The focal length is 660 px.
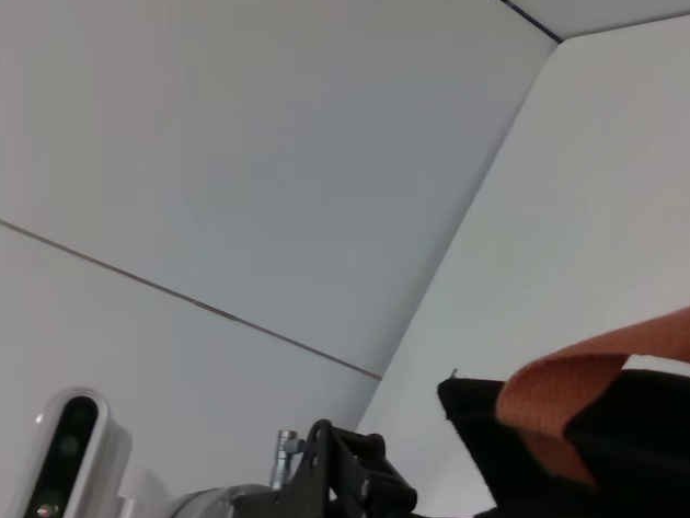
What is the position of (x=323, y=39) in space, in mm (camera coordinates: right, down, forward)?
(-20, -206, 625)

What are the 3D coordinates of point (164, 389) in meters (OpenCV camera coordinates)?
(-0.175, 0.127, 0.652)

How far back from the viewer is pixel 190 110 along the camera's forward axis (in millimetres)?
602

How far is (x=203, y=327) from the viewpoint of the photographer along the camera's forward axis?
652 mm

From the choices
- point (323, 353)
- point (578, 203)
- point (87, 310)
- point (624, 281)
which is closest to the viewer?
point (624, 281)

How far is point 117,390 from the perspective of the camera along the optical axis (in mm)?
636

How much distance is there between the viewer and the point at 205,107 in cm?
60.5

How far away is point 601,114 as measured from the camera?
569mm

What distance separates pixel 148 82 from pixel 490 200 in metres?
0.339

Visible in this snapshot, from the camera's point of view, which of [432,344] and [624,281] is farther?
[432,344]

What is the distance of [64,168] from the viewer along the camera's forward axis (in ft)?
1.905

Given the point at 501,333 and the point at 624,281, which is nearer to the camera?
the point at 624,281

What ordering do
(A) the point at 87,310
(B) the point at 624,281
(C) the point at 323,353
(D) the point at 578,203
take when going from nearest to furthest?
(B) the point at 624,281
(D) the point at 578,203
(A) the point at 87,310
(C) the point at 323,353

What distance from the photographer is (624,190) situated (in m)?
0.503

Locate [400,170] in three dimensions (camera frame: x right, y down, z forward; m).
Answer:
(0.057, -0.091, 0.678)

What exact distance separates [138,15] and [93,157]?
126 mm

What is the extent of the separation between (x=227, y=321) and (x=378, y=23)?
12.76 inches

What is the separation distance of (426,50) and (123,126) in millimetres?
298

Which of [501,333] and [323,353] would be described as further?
[323,353]

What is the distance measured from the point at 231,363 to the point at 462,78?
1.218ft

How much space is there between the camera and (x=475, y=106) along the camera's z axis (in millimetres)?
687

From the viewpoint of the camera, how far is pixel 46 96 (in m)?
0.564

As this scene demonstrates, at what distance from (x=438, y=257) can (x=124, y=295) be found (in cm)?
32.0
